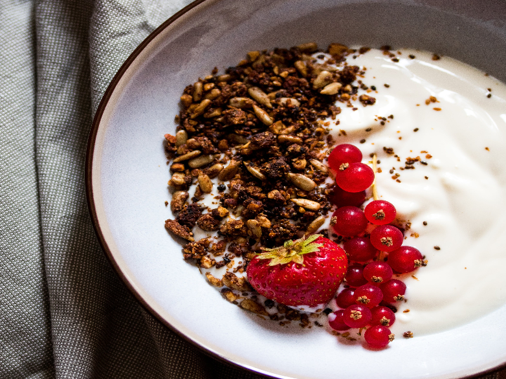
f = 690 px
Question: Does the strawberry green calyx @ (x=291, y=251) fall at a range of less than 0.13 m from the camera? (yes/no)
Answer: No

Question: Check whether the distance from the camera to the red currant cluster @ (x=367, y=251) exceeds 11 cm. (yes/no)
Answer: Yes

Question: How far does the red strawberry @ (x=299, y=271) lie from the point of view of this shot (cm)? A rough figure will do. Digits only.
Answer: 21

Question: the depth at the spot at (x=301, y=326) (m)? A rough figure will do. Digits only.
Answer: 0.23

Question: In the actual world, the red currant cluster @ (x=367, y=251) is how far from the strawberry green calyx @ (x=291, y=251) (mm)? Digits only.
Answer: 29

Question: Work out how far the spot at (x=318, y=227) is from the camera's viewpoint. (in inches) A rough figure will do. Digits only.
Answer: 9

